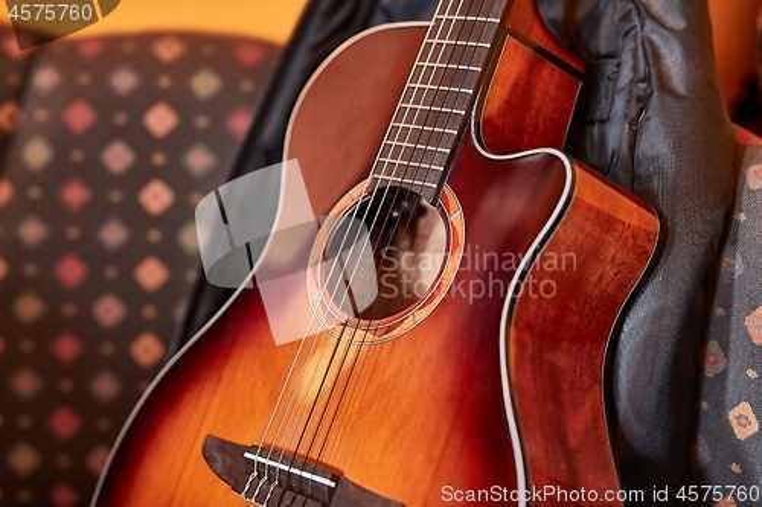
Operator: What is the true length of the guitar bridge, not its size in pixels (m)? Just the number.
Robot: 0.170
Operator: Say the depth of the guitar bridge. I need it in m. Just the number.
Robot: 0.666
